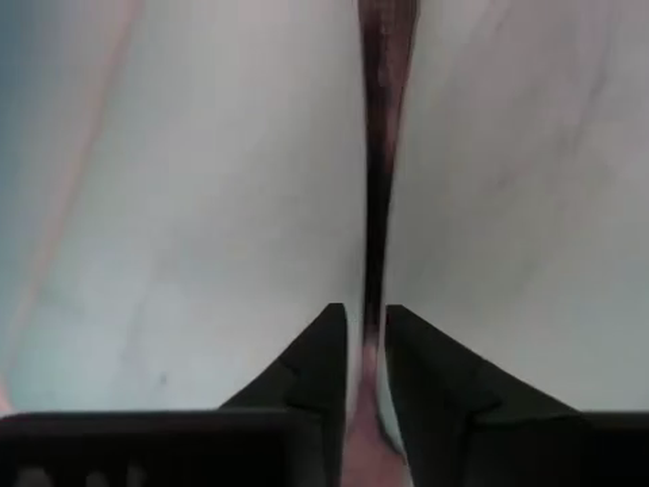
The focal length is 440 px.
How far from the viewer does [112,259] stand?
124 mm

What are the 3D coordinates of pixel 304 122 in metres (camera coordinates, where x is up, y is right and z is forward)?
(0.028, -0.005, 0.102)

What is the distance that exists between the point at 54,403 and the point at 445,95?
15.6cm

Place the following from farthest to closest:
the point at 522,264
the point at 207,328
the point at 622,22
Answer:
the point at 207,328, the point at 522,264, the point at 622,22

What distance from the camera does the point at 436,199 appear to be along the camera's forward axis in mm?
105

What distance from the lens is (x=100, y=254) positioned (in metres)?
0.124

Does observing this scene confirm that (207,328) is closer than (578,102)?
No

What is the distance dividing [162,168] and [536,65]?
90mm

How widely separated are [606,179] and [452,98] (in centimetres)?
3.9

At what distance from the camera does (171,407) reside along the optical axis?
144mm

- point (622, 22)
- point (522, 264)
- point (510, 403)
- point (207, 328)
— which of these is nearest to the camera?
point (510, 403)

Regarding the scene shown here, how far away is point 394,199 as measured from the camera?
10.6 cm

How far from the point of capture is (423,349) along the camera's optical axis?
79 millimetres

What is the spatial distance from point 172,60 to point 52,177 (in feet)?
0.151

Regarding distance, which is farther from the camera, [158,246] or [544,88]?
[158,246]

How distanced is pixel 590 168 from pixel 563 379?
0.057 meters

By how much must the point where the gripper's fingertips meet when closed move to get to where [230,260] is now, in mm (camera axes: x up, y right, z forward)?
(16, -36, 9)

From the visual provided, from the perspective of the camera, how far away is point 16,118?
0.358ft

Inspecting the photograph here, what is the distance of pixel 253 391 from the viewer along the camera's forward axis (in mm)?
64

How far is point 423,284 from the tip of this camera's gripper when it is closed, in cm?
1.8

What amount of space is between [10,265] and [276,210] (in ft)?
0.268

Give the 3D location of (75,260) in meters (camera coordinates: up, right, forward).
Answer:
(-0.005, -0.072, 0.125)

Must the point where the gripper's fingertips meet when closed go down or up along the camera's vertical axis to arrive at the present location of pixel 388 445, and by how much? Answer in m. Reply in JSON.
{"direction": "down", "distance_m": 0.041}

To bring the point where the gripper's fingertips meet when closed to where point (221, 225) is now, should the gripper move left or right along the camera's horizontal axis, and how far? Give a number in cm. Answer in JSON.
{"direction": "left", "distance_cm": 3.7}

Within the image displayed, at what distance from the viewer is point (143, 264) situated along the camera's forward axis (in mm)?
123

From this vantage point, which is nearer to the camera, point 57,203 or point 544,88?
point 544,88

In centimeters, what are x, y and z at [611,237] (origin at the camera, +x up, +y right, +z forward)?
(0.1, 6.7, 10.1)
